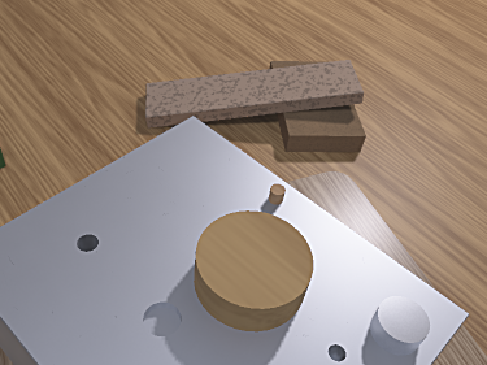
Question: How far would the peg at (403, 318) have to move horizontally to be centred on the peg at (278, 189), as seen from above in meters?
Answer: 0.087

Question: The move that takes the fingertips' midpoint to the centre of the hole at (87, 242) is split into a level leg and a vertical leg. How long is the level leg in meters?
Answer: 0.119

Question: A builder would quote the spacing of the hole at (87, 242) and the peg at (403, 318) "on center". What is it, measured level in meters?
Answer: 0.145

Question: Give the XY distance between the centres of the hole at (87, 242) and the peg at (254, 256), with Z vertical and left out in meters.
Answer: 0.078

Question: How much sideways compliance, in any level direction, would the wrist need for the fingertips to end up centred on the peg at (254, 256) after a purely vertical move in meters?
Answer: 0.092

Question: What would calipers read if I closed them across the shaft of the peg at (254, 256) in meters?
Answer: 0.051

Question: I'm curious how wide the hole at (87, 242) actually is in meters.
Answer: 0.010

